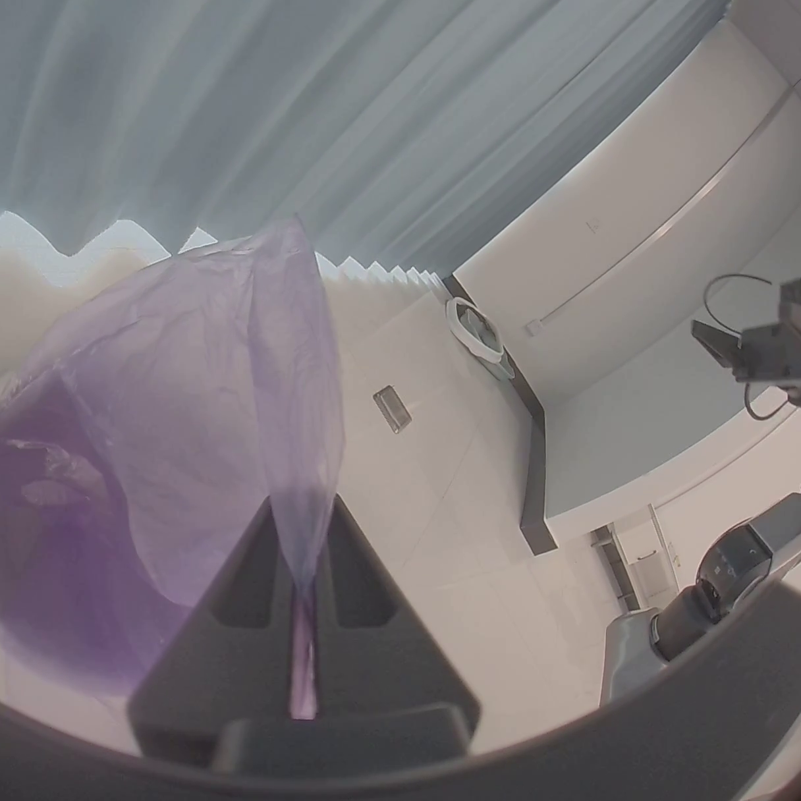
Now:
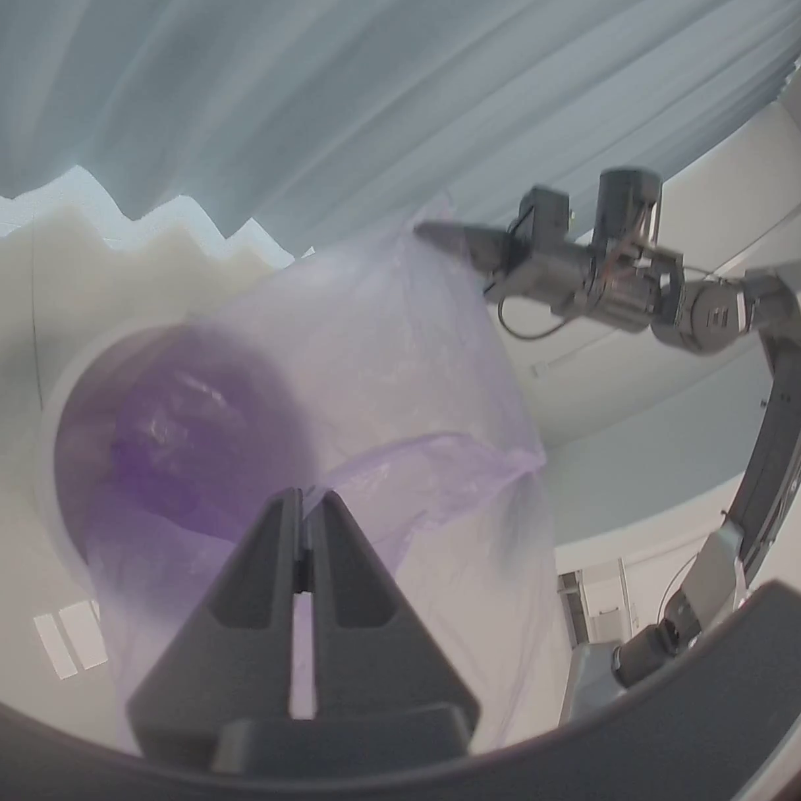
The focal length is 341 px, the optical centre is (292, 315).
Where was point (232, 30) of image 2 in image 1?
[118, 41]
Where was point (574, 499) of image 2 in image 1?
[589, 453]
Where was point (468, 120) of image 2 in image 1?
[401, 85]
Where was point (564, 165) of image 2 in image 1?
[520, 114]
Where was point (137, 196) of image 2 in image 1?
[67, 230]
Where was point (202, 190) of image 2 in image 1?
[138, 210]
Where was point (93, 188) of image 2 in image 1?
[26, 231]
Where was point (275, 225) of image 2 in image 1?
[225, 229]
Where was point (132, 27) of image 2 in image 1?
[18, 63]
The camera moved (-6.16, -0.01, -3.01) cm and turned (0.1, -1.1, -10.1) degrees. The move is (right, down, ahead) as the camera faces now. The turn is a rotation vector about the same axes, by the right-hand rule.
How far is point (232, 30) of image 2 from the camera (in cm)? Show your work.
Match in image 1: (118, 41)
Lens distortion: too large to triangulate
Estimated depth ≈ 32.7 cm
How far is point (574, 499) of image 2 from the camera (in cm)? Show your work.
Match in image 1: (589, 453)
Lens distortion: too large to triangulate
Estimated depth ≈ 102.1 cm
